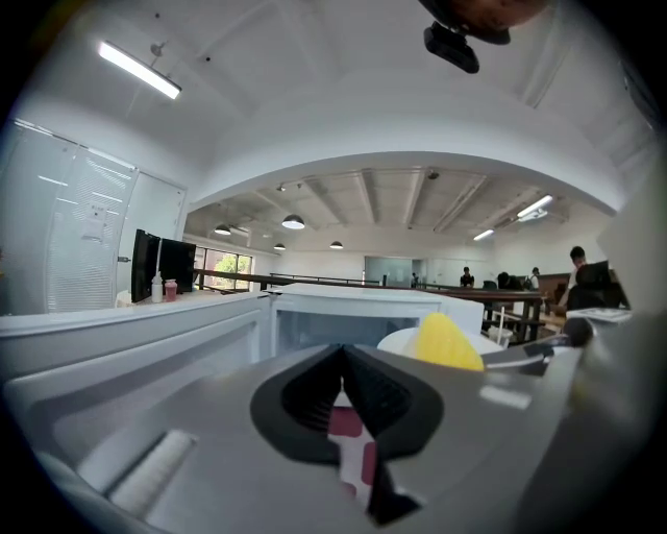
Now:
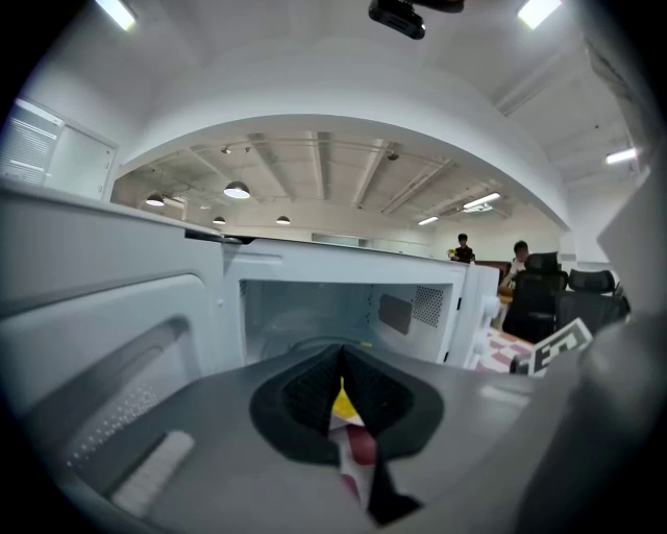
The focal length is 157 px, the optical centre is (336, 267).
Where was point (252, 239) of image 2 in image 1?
[283, 294]
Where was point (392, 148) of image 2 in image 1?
[431, 168]
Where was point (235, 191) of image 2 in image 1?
[291, 223]
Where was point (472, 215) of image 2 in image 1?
[528, 223]
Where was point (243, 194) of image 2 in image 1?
[298, 225]
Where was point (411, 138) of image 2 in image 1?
[441, 159]
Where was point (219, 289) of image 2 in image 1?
[269, 313]
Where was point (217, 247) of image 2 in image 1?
[268, 299]
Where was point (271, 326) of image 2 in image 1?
[306, 338]
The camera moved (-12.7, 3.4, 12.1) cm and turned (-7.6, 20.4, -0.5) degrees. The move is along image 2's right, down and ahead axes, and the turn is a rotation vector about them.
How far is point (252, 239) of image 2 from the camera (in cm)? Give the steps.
Match in image 1: (283, 294)
Lens distortion: small
With the camera's turn undone = (283, 294) rotated by (7.6, -20.4, 0.5) degrees = (210, 275)
Disparity in x = 210 - 252 = -42 px
Pixels from centre = 210 - 336 = -126 px
Depth = (focal length * move right - pixels from centre * move ahead) / disparity = (157 * (-12.7) - (-126) * 12.1) / (-42) = (-1993.9 - (-1524.6)) / (-42) = -469.3 / (-42) = 11.2 cm
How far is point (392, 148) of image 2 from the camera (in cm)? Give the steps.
Match in image 1: (431, 168)
Lens distortion: too large to triangulate
Depth by eye ≈ 225.5 cm
